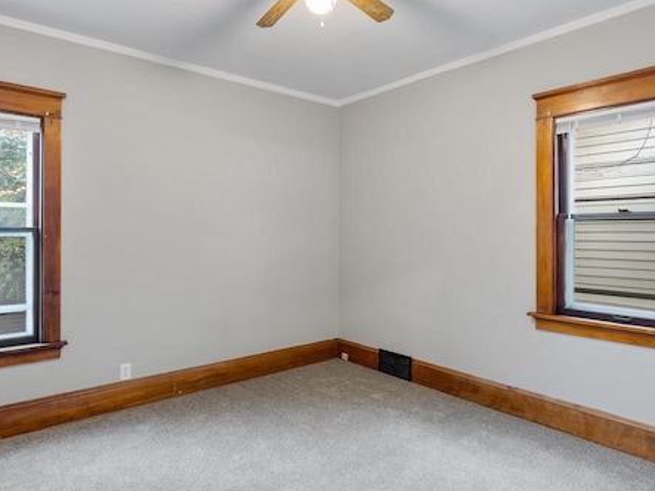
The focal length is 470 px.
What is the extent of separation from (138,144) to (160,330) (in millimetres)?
1445

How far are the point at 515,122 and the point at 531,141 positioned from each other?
0.20 m

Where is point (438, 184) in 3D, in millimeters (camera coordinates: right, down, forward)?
(920, -516, 3981)

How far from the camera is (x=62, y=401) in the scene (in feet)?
10.2

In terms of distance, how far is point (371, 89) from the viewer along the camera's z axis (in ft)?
14.6

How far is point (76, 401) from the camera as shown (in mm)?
3173

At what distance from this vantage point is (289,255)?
4.51 metres

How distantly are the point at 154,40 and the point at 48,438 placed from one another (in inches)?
108

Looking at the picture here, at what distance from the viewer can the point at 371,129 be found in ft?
14.9

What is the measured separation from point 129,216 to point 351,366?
2490 millimetres

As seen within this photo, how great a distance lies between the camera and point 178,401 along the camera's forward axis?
11.8 ft

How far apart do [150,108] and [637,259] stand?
3574 mm

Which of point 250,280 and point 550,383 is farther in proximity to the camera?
point 250,280

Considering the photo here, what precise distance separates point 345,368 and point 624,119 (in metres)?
2.99

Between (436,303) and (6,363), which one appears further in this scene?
(436,303)

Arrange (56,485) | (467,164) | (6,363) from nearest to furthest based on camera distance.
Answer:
(56,485)
(6,363)
(467,164)

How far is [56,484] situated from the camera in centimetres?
240

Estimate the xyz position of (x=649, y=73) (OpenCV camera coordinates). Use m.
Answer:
(1.87, -1.01, 2.83)

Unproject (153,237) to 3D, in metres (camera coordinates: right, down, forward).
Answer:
(-1.35, -0.06, 3.57)

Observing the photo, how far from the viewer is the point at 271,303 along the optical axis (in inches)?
172

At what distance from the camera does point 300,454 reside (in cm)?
281

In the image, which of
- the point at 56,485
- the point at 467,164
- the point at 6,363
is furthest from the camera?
the point at 467,164
